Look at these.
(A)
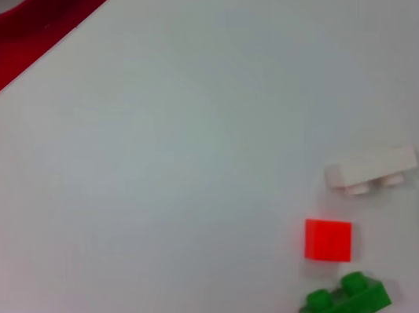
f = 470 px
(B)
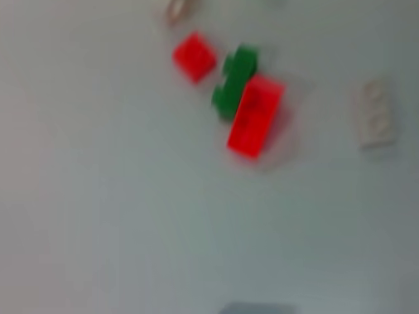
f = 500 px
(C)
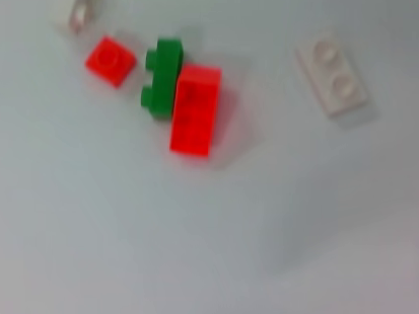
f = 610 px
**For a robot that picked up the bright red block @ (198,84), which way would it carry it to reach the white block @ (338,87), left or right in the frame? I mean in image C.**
right

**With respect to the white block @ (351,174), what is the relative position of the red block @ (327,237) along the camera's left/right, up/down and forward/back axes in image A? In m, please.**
0.009 left, 0.025 down and 0.001 forward

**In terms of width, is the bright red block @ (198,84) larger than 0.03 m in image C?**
nope

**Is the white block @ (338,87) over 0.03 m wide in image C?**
nope

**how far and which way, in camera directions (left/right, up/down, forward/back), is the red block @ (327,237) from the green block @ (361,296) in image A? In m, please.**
0.011 left, 0.021 up and 0.007 forward

